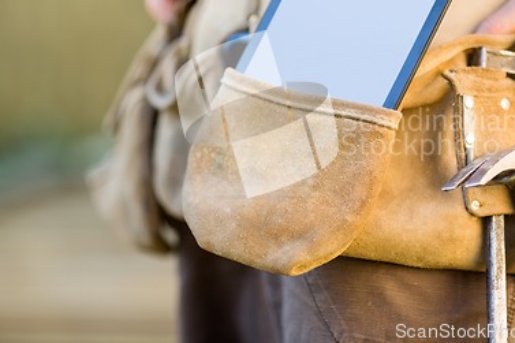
estimated depth of the digital tablet: 4 feet
